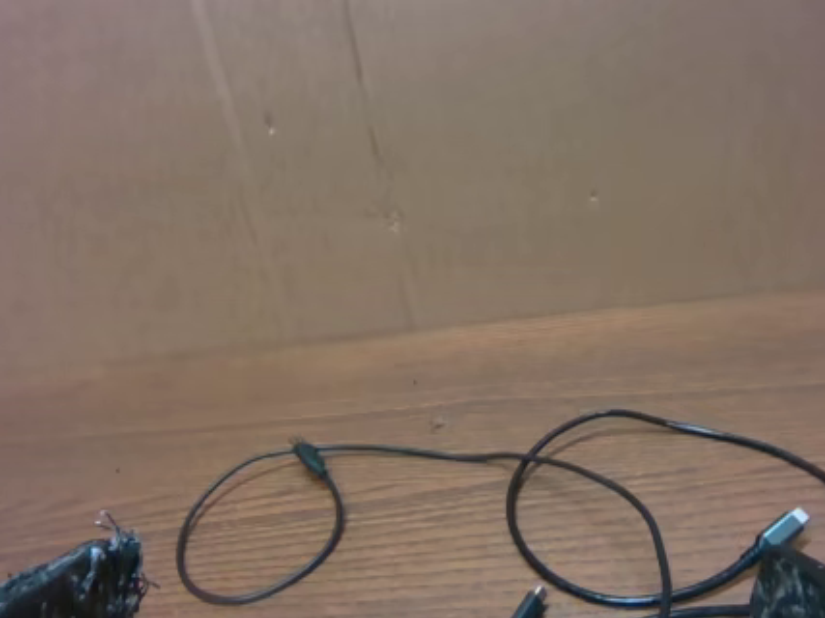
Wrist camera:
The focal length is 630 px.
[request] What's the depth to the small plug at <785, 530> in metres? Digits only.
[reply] 0.31
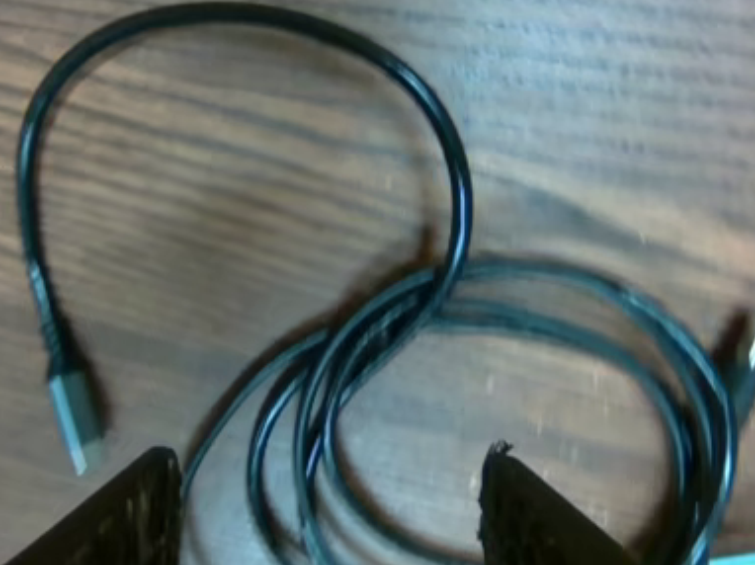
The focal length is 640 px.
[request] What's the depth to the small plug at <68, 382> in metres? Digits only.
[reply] 0.18
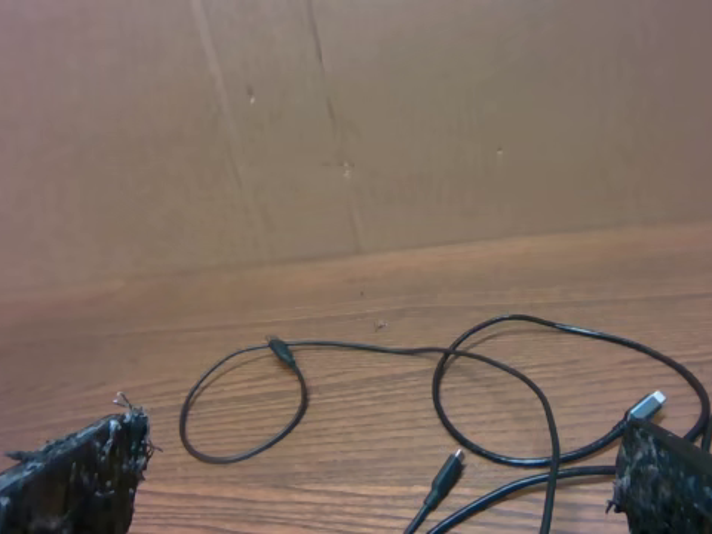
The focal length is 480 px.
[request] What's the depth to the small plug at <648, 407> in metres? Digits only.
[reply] 0.31
